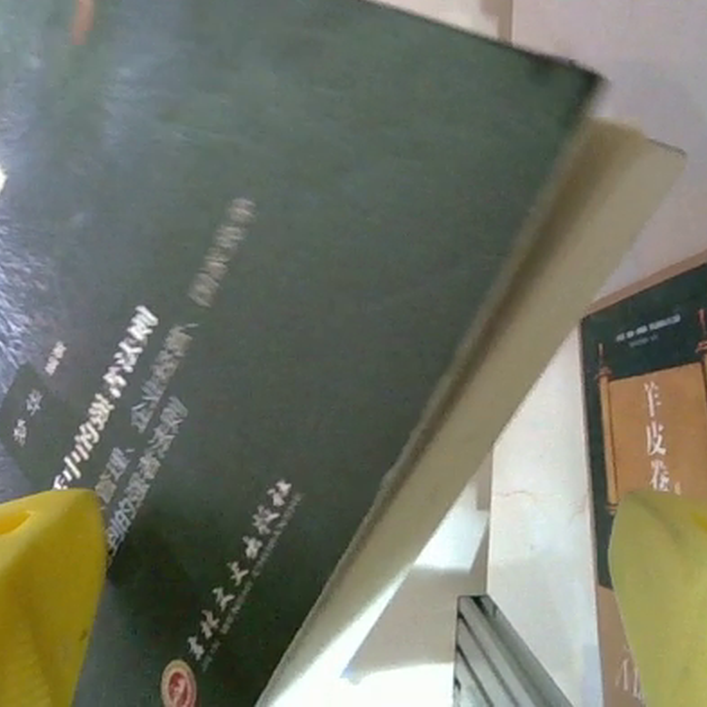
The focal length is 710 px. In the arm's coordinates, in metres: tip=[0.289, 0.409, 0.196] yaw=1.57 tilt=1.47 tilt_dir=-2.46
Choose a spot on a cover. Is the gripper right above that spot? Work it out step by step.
Cover: at (191, 312)
Where the gripper would land: (359, 528)
Offset right in the image: about 0.010 m, after correcting for the viewing angle (in raw pixels, the point is left of the landing spot)
Offset up in the image: about 0.025 m
Image right, in the arm's axes = (cos(yaw), sin(yaw)) = (cos(1.57), sin(1.57)) = (0.001, 1.000)
Image up, in the arm's axes = (-sin(yaw), cos(yaw)) = (-1.000, 0.001)
Move = offset right * image right + offset up * image up = 0.010 * (0.001, 1.000) + 0.025 * (-1.000, 0.001) = (-0.025, 0.010) m
New position = tip + move = (0.289, 0.409) + (-0.025, 0.010) = (0.264, 0.419) m
Length of the move = sqrt((-0.025)^2 + 0.010^2) = 0.027 m
Lined up (within 0.02 m)? 0.027 >= 0.02, so no
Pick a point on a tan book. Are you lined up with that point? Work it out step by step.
Tan book: at (671, 438)
Where the gripper would land: (359, 528)
Offset right in the image: about -0.184 m, after correcting for the viewing angle (in raw pixels, the point is right of the landing spot)
Offset up in the image: about 0.052 m
Image right, in the arm's axes = (cos(yaw), sin(yaw)) = (cos(1.57), sin(1.57)) = (0.001, 1.000)
Image up, in the arm's axes = (-sin(yaw), cos(yaw)) = (-1.000, 0.001)
Move = offset right * image right + offset up * image up = -0.184 * (0.001, 1.000) + 0.052 * (-1.000, 0.001) = (-0.052, -0.184) m
New position = tip + move = (0.289, 0.409) + (-0.052, -0.184) = (0.237, 0.225) m
Length of the move = sqrt((-0.052)^2 + (-0.184)^2) = 0.191 m
Lined up (within 0.02 m)? 0.191 >= 0.02, so no
